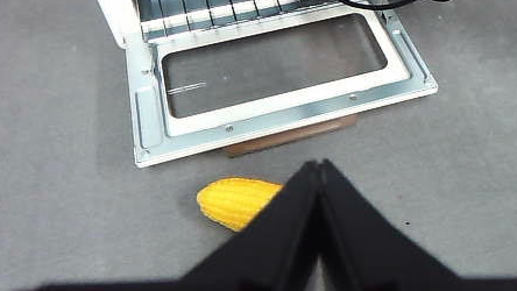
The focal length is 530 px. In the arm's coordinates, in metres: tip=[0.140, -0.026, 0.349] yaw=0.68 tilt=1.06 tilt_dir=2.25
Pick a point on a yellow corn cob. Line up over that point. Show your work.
Yellow corn cob: pixel (232, 200)
Going straight down, the gripper lands: below the picture
Error right in the picture: about -0.073 m
Error up in the picture: about 0.152 m
Picture right, in the arm's axes = (cos(yaw), sin(yaw)) = (cos(0.68), sin(0.68)) = (0.778, 0.629)
Picture up, in the arm's axes = (-sin(yaw), cos(yaw)) = (-0.629, 0.778)
Move = error right * picture right + error up * picture up = -0.073 * (0.778, 0.629) + 0.152 * (-0.629, 0.778) = (-0.152, 0.072) m
New position = tip + move = (0.140, -0.026) + (-0.152, 0.072) = (-0.012, 0.046) m
Length of the move = sqrt((-0.152)^2 + 0.072^2) = 0.168 m
Lined up already (within 0.02 m)? 0.168 >= 0.02, so no
